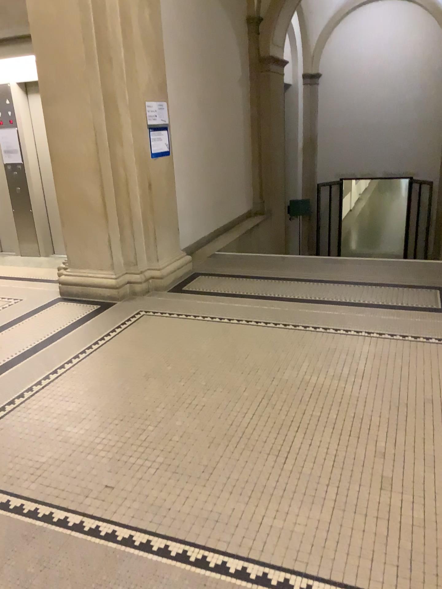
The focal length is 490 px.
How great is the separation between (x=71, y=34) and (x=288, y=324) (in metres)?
3.06

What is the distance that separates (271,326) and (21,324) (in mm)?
2179

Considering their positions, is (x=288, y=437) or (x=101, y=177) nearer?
(x=288, y=437)

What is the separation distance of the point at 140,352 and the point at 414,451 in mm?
2013

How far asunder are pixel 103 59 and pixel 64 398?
2.99 meters

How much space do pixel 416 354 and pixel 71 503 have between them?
7.87 ft

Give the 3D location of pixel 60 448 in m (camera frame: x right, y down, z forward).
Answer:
(-0.84, 0.85, 2.58)

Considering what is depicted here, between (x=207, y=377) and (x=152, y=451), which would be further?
(x=207, y=377)

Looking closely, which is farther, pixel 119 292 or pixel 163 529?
pixel 119 292

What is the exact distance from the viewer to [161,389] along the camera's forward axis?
3.11m

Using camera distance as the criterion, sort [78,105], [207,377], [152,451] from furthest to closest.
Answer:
[78,105] > [207,377] > [152,451]

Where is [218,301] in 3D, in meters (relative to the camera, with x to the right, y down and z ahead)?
(-0.01, 0.12, 4.54)

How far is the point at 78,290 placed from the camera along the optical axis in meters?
4.96

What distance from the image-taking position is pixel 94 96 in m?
4.33

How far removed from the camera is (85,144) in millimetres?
4445

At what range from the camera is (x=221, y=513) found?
6.83ft

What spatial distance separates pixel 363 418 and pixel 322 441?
0.32 metres

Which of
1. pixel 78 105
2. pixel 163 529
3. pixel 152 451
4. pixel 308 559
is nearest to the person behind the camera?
pixel 308 559

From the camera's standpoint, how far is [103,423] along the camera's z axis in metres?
2.77

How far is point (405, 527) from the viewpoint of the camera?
196cm

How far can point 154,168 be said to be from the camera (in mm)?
4820

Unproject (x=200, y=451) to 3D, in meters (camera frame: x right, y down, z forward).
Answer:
(-0.10, 0.83, 2.49)

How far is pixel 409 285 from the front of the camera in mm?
4680
